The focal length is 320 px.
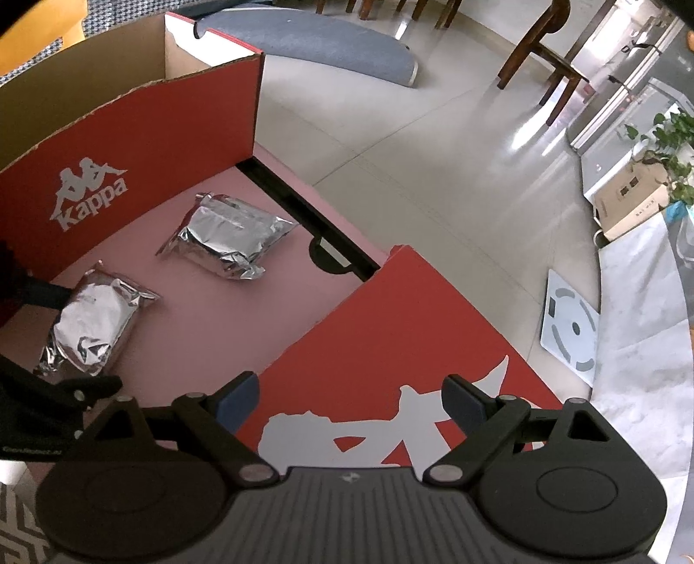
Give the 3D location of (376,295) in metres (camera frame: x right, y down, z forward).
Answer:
(0.018, -0.004, 0.217)

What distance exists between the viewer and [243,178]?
28.5 cm

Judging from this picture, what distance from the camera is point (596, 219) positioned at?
93.7 cm

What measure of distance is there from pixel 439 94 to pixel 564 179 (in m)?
0.66

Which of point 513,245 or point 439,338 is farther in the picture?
point 513,245

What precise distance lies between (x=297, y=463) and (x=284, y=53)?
1.23 m

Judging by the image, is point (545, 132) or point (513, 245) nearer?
point (513, 245)

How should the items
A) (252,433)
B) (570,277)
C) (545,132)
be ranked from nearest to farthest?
(252,433) < (570,277) < (545,132)

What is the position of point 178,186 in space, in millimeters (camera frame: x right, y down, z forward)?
(-156, -103, 251)

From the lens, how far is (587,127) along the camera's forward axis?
1262mm

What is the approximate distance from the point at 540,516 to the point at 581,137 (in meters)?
2.08

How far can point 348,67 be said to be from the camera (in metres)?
0.95

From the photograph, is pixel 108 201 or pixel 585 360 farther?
pixel 585 360

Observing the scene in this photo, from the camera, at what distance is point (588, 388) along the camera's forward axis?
25.41 inches

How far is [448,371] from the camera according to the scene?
0.21 meters

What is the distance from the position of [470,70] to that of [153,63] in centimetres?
179.1

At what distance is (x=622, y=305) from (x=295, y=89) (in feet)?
3.83

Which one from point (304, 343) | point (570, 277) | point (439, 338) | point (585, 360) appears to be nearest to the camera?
point (304, 343)

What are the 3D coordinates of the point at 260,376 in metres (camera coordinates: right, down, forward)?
(-0.050, 0.043, 0.174)

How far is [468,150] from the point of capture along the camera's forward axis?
928mm

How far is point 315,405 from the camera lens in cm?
17.6

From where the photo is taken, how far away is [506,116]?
1.22m

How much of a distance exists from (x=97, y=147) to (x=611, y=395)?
37.19 inches
